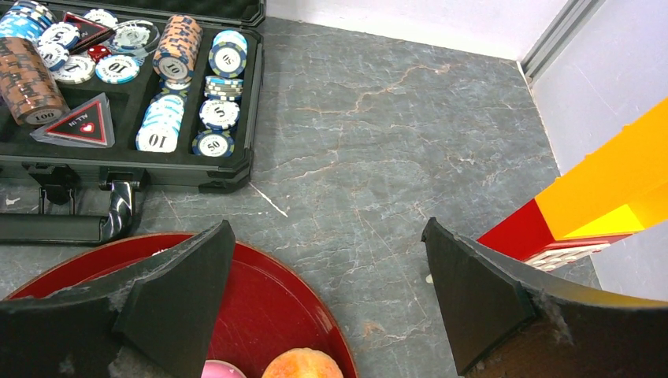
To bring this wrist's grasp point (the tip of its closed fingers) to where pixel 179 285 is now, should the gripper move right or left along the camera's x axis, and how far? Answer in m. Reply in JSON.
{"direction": "left", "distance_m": 0.042}

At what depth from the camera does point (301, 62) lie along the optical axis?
474 mm

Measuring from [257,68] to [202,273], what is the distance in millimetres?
328

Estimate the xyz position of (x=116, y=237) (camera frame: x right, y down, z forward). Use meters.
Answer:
(-0.187, 0.041, 0.294)

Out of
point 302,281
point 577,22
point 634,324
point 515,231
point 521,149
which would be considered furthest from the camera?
point 577,22

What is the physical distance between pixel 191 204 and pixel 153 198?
0.123ft

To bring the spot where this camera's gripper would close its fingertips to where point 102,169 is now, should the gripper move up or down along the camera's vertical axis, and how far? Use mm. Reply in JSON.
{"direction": "up", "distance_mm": 34}

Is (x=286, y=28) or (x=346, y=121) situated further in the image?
(x=286, y=28)

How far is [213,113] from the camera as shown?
34.5 cm

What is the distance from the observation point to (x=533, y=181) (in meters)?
0.43

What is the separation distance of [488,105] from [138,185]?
45.5 centimetres

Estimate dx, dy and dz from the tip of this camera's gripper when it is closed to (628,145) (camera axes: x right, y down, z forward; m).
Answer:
(0.149, -0.039, 0.019)

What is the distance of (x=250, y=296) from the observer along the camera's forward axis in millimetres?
298

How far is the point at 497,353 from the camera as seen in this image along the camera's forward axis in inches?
3.39

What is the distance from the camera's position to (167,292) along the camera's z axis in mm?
90

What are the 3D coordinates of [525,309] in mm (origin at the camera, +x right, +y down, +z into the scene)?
(42, 26, 74)

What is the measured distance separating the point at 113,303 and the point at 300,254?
0.875 ft

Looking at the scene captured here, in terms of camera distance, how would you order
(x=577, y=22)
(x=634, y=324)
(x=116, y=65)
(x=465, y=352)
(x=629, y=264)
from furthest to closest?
1. (x=577, y=22)
2. (x=629, y=264)
3. (x=116, y=65)
4. (x=465, y=352)
5. (x=634, y=324)

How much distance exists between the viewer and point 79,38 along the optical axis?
1.153ft

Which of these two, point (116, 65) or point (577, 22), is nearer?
point (116, 65)

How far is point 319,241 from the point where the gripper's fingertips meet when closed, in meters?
0.20

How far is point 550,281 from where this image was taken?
0.267 feet

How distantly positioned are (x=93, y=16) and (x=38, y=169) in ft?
0.65

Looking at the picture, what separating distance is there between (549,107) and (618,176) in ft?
1.44

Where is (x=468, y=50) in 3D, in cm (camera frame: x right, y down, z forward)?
(22.8, -23.5, 56.8)

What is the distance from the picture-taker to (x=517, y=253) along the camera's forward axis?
0.25 m

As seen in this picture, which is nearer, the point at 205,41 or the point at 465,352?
the point at 465,352
